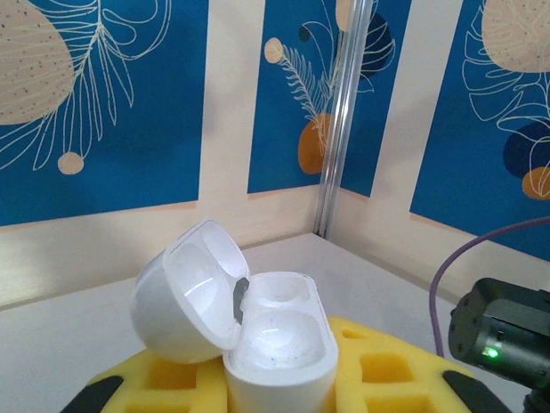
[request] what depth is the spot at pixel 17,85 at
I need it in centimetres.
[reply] 47.1 cm, roughly.
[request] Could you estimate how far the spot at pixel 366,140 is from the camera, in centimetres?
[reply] Its depth is about 88.4 cm.
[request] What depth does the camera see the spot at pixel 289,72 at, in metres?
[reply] 0.775 m from the camera.
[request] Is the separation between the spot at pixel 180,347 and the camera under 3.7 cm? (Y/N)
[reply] N.
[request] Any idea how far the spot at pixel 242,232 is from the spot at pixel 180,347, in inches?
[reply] My estimate is 30.1 in.
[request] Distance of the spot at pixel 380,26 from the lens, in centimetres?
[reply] Its depth is about 81.5 cm.
